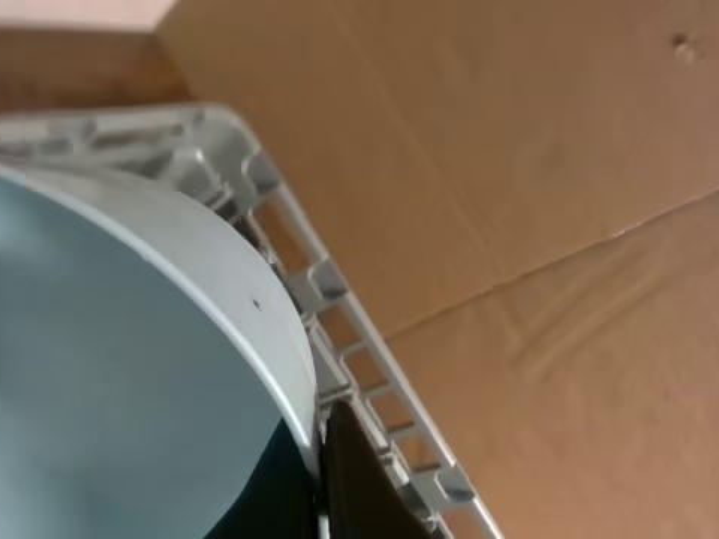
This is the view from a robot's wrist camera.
Looking through the camera, the light blue bowl at 30,360 is about 12.4 cm away.
The distance from the camera to point 462,355 is 51.7 cm.
The depth of point 330,445 is 7.4 cm.
Looking at point 638,142 and point 364,473, the camera sits closer to point 364,473.
The estimated depth of point 246,177 from the camera is 36.7 cm.
In the real scene, point 462,355 and the light blue bowl at 30,360 are separated by 44.3 cm, point to point.
In this image, the depth of point 584,81 is roughly 38.8 cm.
